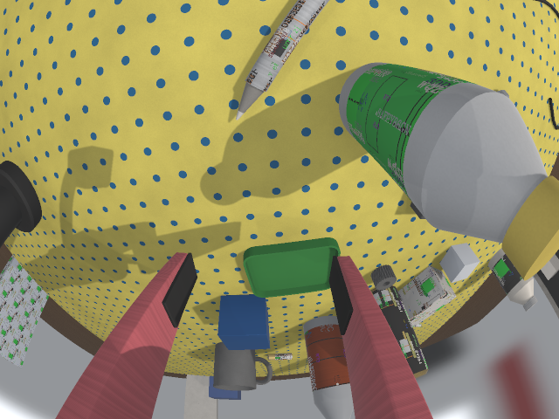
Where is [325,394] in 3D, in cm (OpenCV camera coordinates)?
(5.9, 23.8, 22.4)

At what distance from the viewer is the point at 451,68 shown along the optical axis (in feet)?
0.378

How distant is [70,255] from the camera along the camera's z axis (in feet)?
0.670

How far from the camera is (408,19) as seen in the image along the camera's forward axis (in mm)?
97

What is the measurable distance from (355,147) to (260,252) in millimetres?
119

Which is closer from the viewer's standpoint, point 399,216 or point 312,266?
point 399,216

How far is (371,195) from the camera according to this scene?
0.600ft

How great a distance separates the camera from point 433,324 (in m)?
0.460

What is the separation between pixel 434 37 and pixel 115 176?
264 millimetres

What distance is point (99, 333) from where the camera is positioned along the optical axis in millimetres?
371

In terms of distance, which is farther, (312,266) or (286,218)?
(312,266)

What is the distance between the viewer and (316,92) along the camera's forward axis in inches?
5.12

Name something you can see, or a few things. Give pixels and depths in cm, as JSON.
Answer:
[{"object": "can", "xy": [401, 328], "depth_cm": 22.0}, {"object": "block", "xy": [244, 322], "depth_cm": 22.9}, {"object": "gear", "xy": [383, 276], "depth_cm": 23.7}, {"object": "box", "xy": [426, 294], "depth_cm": 25.0}, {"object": "tray", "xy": [290, 267], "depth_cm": 22.7}, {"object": "bottle", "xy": [457, 157], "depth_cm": 5.1}]

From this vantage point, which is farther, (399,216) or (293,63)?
(399,216)

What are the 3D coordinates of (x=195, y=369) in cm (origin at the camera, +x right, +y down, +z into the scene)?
(-24.3, 46.2, 51.7)

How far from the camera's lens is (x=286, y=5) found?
95 millimetres

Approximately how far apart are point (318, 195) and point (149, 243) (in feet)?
0.540

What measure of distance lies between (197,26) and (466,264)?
0.356 metres
